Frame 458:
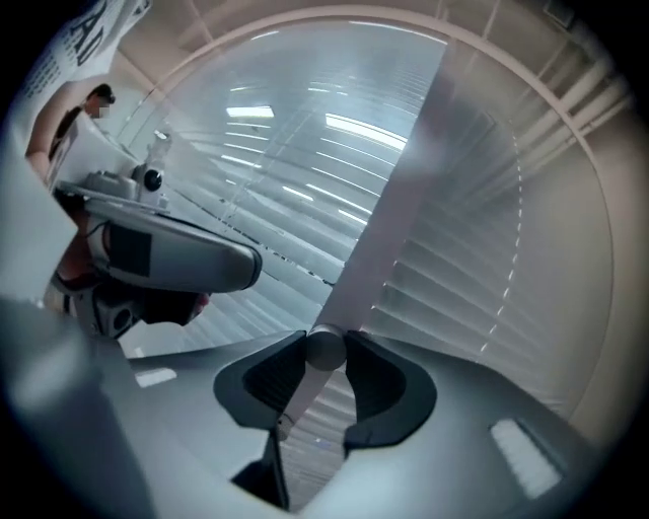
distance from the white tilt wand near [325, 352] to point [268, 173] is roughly 21.7 cm
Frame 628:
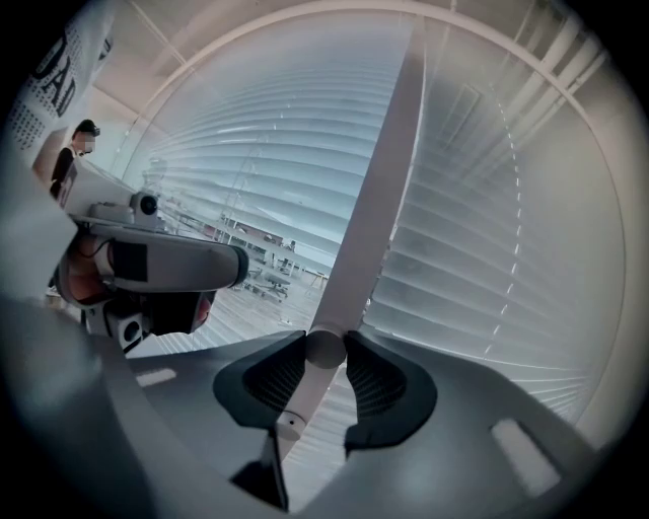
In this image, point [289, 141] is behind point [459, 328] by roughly 7.7 cm.
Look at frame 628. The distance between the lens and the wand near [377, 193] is 10.6 cm.
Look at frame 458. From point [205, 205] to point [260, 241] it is 13.8 cm.
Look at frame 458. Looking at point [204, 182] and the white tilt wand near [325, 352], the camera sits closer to the white tilt wand near [325, 352].
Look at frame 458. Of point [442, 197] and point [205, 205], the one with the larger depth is point [205, 205].
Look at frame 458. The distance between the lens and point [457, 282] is 12.1 cm.
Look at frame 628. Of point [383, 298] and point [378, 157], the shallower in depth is point [378, 157].
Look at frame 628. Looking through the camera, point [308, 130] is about 18.4 cm away.
